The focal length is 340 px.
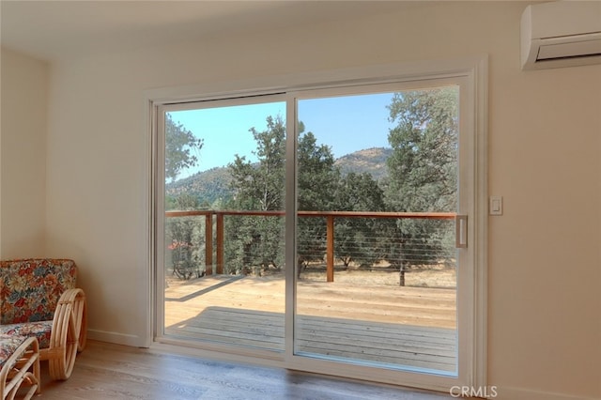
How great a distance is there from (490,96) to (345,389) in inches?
82.6

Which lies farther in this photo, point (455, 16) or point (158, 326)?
point (158, 326)

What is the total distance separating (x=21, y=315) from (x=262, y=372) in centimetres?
193

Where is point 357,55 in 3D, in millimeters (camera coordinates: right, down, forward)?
(396, -1005, 2400)

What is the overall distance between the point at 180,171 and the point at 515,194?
2.52 meters

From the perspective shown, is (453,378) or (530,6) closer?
(530,6)

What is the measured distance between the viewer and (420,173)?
2363 mm

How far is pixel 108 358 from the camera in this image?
2.71m

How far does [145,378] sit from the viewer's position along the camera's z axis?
2.38 metres

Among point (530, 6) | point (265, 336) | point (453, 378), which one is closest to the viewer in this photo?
point (530, 6)

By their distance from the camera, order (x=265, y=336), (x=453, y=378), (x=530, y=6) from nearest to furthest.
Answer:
(x=530, y=6)
(x=453, y=378)
(x=265, y=336)

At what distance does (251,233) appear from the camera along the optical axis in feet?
9.08

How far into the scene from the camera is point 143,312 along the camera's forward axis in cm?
293

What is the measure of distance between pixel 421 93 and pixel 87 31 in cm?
252

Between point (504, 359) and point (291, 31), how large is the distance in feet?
8.62

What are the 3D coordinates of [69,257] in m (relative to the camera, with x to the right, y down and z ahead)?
(-2.15, 0.54, 3.20)

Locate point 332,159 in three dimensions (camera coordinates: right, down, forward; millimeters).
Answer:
(240, -302, 2547)

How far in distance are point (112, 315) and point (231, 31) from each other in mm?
2609

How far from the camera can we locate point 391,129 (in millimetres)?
2414

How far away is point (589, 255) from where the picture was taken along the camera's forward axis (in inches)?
78.9

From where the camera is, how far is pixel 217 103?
9.27 ft

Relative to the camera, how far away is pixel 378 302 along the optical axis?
2486 mm

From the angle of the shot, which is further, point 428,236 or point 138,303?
point 138,303
